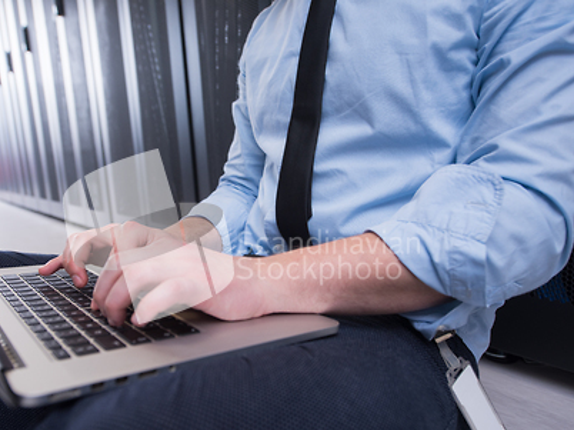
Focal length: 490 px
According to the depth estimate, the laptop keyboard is 50.3cm from the camera.
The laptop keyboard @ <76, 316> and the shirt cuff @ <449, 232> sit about 37.5cm from each other.
